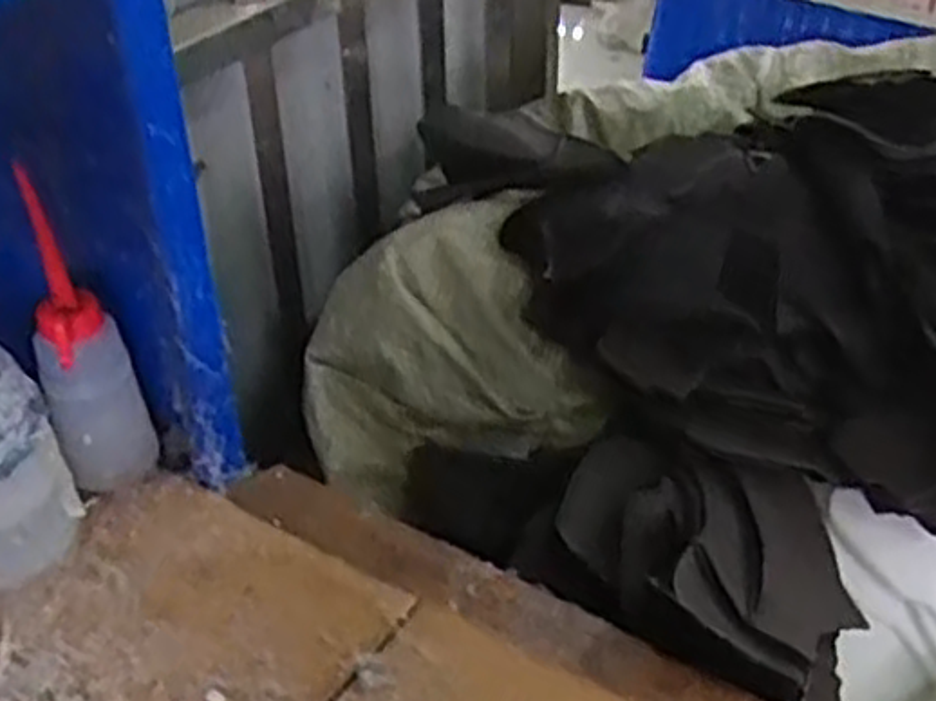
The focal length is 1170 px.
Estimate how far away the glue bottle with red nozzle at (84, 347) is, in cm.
61.7
